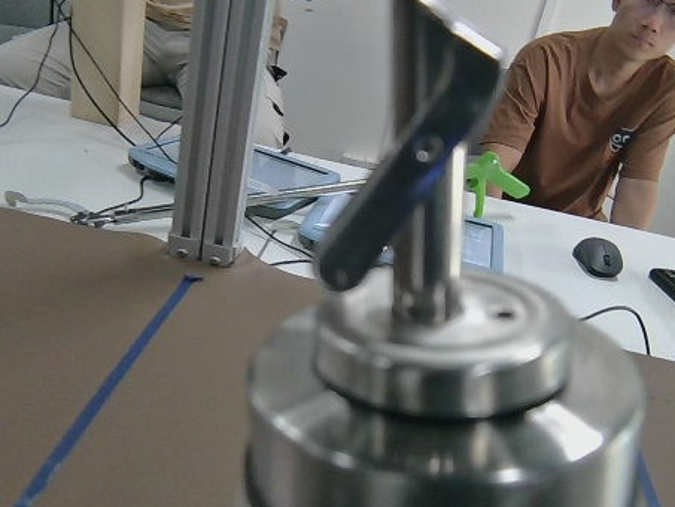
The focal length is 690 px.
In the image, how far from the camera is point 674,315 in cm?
101.5

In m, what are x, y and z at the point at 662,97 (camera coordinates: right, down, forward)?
(0.704, -0.338, 1.483)

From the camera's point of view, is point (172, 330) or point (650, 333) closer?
point (172, 330)

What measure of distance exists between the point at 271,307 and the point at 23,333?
8.00 inches

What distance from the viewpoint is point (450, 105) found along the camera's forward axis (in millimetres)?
158

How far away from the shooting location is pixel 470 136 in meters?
0.168

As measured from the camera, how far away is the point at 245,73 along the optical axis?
59.0 cm

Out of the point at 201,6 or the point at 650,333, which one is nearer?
the point at 201,6

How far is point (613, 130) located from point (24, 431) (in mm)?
1433

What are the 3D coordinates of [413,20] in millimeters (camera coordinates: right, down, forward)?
(18, -54, 160)

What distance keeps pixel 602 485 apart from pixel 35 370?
0.436m

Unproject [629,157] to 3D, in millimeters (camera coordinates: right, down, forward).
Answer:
(666, -219, 1558)

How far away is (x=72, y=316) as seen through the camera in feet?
1.841

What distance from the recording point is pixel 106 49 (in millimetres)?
1258

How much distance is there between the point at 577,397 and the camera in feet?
0.567

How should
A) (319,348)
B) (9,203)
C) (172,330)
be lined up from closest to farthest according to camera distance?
(319,348) < (172,330) < (9,203)

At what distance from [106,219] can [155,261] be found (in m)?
0.311

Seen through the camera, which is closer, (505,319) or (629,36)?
(505,319)

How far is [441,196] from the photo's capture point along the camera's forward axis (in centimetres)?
16.6

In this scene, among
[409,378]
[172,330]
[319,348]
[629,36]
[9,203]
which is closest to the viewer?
[409,378]

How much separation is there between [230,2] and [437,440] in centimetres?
49.1

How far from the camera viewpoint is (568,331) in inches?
6.91

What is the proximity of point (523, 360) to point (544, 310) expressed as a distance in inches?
1.00
